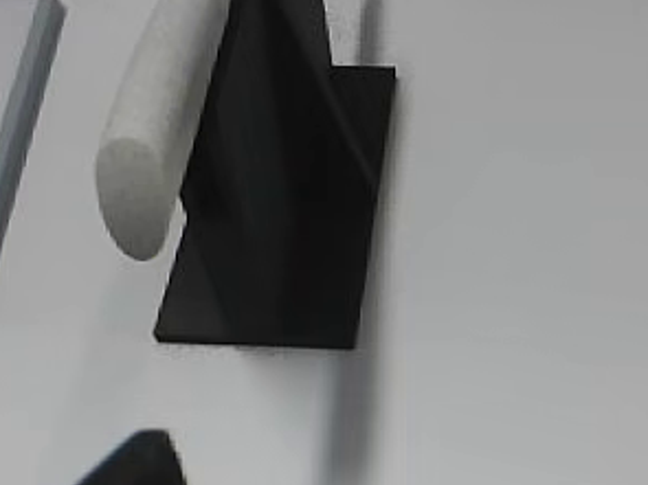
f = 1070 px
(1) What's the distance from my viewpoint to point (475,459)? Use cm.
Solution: 38.0 centimetres
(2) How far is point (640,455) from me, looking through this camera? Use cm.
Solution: 37.2 centimetres
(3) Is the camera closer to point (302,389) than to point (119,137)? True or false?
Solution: false
